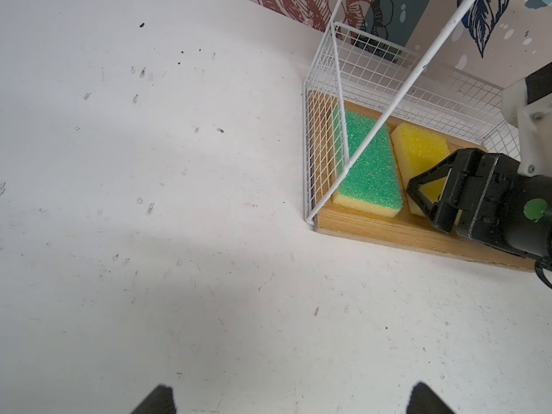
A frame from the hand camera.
<question>Would you say my fingertips are to the left of the green sponge? Reply YES or NO.</question>
<answer>YES</answer>
<question>Looking at this image, if the gripper moves 11cm forward, will the fingertips travel beyond the green sponge? Reply YES or NO.</question>
<answer>NO</answer>
